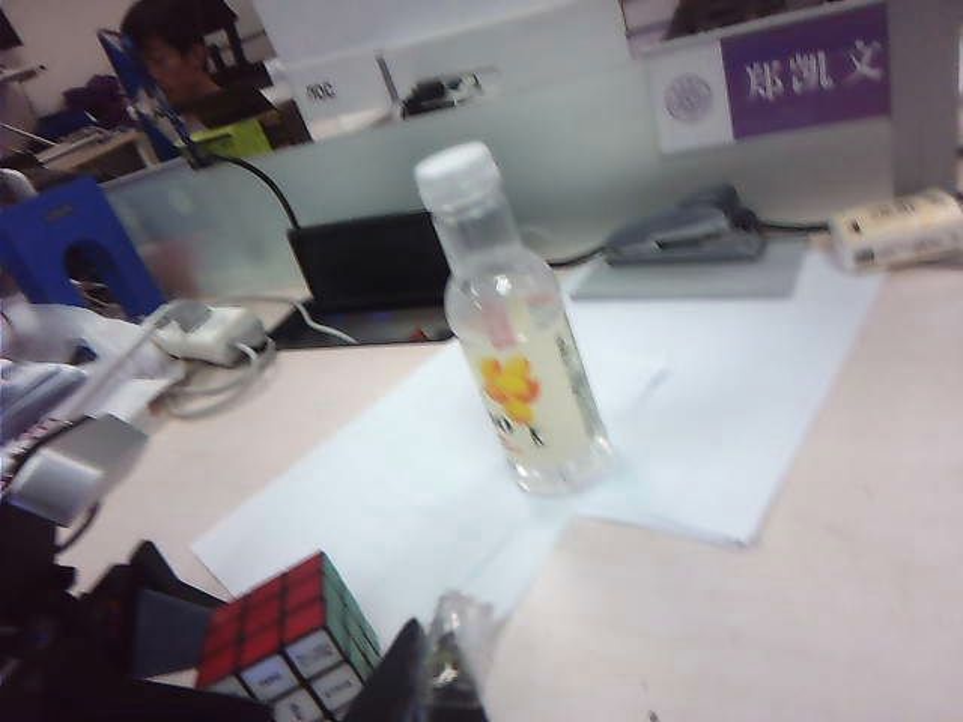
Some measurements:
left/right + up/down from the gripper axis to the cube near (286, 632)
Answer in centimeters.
left by 7.5 centimetres / down by 15.6 centimetres

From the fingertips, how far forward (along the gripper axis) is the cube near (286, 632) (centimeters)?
11.4 centimetres

